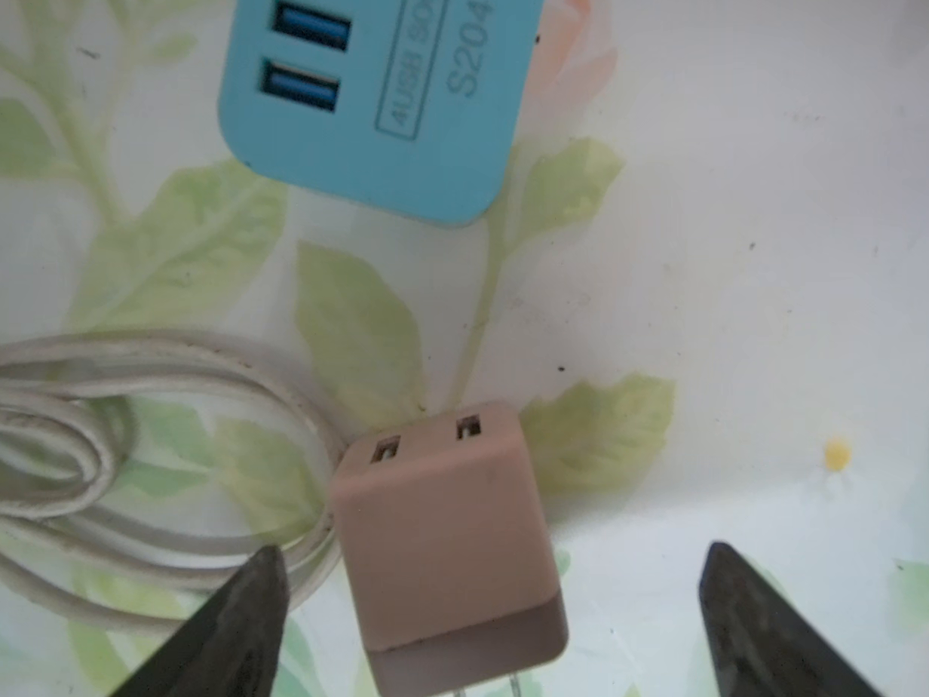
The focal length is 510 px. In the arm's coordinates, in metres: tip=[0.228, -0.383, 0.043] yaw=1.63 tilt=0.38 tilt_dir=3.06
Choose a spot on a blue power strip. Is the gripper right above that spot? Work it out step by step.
Blue power strip: at (396, 32)
Going straight down, the gripper lands at: (499, 555)
Error right in the image ≈ -0.018 m
Error up in the image ≈ 0.091 m
Image right, in the arm's axes = (cos(yaw), sin(yaw)) = (cos(1.63), sin(1.63)) = (-0.059, 0.998)
Image up, in the arm's axes = (-sin(yaw), cos(yaw)) = (-0.998, -0.059)
Move = error right × image right + error up × image up = -0.018 × (-0.059, 0.998) + 0.091 × (-0.998, -0.059) = (-0.090, -0.023) m
Goal = tip + move = (0.228, -0.383) + (-0.090, -0.023) = (0.138, -0.406) m
Length of the move = √((-0.090)² + (-0.023)²) = 0.093 m
Lined up (within 0.02 m)? 0.093 ≥ 0.02, so no
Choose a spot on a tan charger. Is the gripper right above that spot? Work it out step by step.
Tan charger: at (446, 541)
Going straight down, the gripper lands at: (499, 555)
Error right in the image ≈ -0.011 m
Error up in the image ≈ 0.004 m
Image right, in the arm's axes = (cos(yaw), sin(yaw)) = (cos(1.63), sin(1.63)) = (-0.059, 0.998)
Image up, in the arm's axes = (-sin(yaw), cos(yaw)) = (-0.998, -0.059)
Move = error right × image right + error up × image up = -0.011 × (-0.059, 0.998) + 0.004 × (-0.998, -0.059) = (-0.003, -0.011) m
Goal = tip + move = (0.228, -0.383) + (-0.003, -0.011) = (0.225, -0.394) m
Length of the move = √((-0.003)² + (-0.011)²) = 0.011 m
Lined up (within 0.02 m)? 0.011 < 0.02, so yes
